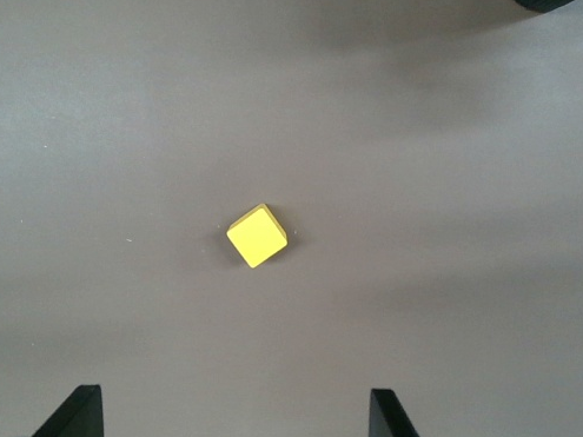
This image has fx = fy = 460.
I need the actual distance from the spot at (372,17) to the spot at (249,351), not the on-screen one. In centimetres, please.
41.9 centimeters.
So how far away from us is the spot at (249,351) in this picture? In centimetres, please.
56.6 centimeters.
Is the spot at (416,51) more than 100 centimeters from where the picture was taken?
No.
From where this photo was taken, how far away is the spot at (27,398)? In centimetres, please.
56.7 centimeters.
